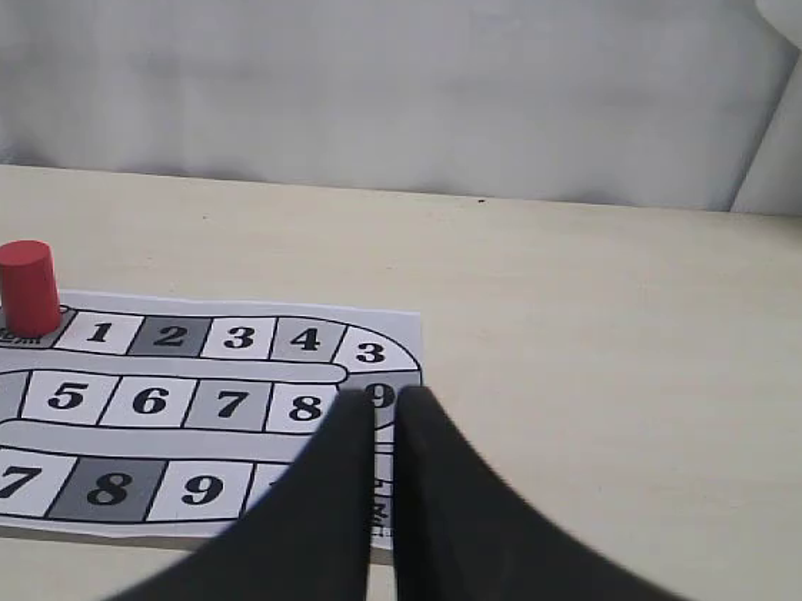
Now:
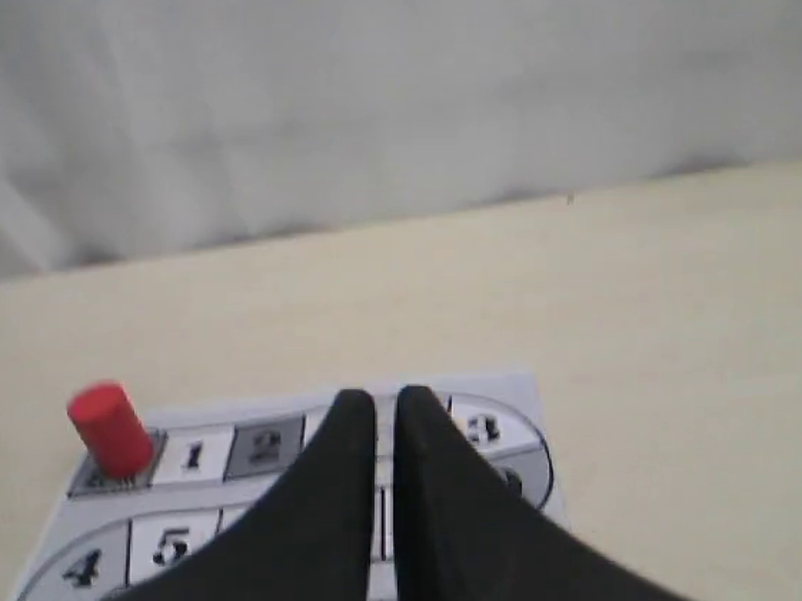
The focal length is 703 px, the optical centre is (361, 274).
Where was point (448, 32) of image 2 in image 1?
[409, 24]
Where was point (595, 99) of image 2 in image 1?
[521, 117]
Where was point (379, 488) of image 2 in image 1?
[270, 382]
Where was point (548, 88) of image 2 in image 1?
[484, 97]
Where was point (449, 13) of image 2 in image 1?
[414, 8]
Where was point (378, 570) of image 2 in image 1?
[256, 438]
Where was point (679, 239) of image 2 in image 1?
[565, 249]
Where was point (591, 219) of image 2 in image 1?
[496, 220]
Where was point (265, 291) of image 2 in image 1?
[193, 217]
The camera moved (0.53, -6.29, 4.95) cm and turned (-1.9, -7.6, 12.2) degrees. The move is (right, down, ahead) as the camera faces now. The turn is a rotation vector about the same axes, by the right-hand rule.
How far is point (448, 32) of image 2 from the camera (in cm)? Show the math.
Match in image 1: (409, 24)
Lens distortion: small
With the camera's turn undone = (409, 24) rotated by (1.9, 7.6, -12.2) degrees = (446, -21)
Shift in y = -21 - 32 = -53 px
Pixels from centre = -21 - 274 = -295 px
Depth = (focal length * move down - pixels from centre * move ahead) / shift = (703 * (-6.29) - (-295) * 4.95) / (-53) = (-4421.87 - (-1460.25)) / (-53) = -2961.62 / (-53) = 55.9 cm
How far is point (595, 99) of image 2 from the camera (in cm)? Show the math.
Match in image 1: (521, 117)
Lens distortion: small
With the camera's turn undone = (521, 117) rotated by (1.9, 7.6, -12.2) degrees = (582, 44)
Shift in y = 44 - 99 = -55 px
Pixels from centre = 44 - 274 = -230 px
Depth = (focal length * move down - pixels from centre * move ahead) / shift = (703 * (-6.29) - (-230) * 4.95) / (-55) = (-4421.87 - (-1138.5)) / (-55) = -3283.37 / (-55) = 59.7 cm
